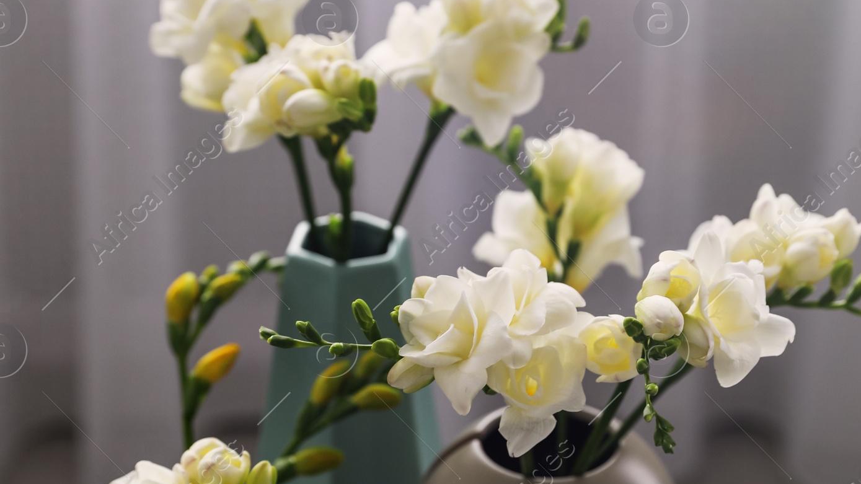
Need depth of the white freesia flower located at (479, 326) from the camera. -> It's 67.2 centimeters away.
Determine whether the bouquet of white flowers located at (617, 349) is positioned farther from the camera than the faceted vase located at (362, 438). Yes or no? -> no
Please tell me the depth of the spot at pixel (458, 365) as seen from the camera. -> 67.0 centimeters.
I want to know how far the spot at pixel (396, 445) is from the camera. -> Roughly 83.7 centimeters from the viewpoint.
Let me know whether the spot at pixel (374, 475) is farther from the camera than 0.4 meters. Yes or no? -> yes
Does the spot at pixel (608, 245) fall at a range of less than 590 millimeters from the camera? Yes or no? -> no
